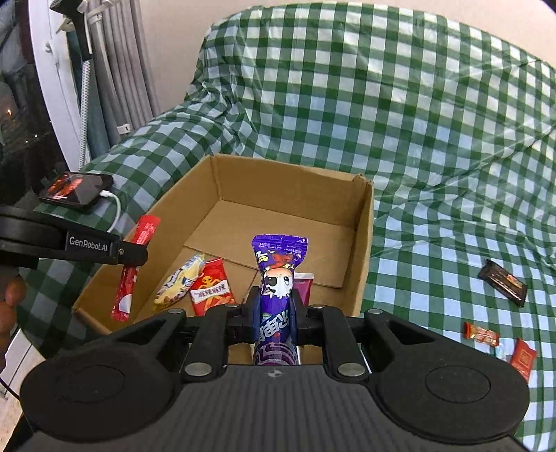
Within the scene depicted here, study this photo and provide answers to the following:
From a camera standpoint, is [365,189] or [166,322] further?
[365,189]

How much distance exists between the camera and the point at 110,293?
0.877 feet

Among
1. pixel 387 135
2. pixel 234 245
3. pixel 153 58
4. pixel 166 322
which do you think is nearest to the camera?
pixel 166 322

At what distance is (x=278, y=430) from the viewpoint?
3.8cm

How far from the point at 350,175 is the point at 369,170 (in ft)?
0.655

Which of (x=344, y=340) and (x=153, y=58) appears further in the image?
(x=153, y=58)

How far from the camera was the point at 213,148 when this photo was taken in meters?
0.541

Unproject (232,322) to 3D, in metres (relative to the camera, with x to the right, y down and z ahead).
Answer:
(-0.016, 0.035, 0.095)

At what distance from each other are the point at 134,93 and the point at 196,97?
0.341m

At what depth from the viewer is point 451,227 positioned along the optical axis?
44.9cm

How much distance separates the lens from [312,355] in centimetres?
25.4

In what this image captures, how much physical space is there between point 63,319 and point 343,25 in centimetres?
74.8

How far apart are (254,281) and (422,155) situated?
1.486 ft

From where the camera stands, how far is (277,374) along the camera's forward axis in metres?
0.056

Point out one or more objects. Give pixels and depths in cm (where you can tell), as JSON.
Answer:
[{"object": "purple packet", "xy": [278, 271], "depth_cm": 14.3}, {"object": "yellow packet", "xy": [181, 278], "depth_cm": 33.3}, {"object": "orange candy", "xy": [481, 334], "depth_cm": 28.3}, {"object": "dark wrapper", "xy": [504, 282]}, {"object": "small red sachet", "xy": [523, 358]}]

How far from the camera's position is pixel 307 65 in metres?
0.508

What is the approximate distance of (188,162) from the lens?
0.480 metres

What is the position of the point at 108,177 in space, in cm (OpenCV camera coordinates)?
(-25.8, -8.4, 33.7)
